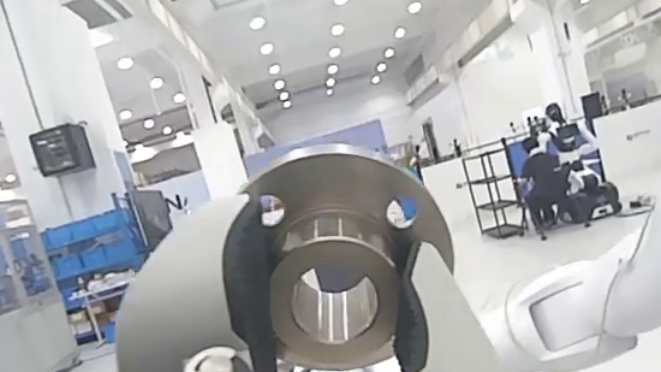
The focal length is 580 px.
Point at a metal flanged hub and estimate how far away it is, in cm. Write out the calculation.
Pixel: (349, 214)
Edges: (336, 144), (376, 362)
Size in the image = sqrt((376 - 336)**2 + (362 - 144)**2) = 222 px
Physical size ~ 5.2 cm
Distance from the camera = focal length * physical size / size in the image = 580 * 5.2 / 222 = 13.6 cm
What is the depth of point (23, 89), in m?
5.228
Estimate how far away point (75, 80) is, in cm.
557.7
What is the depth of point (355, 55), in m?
8.191
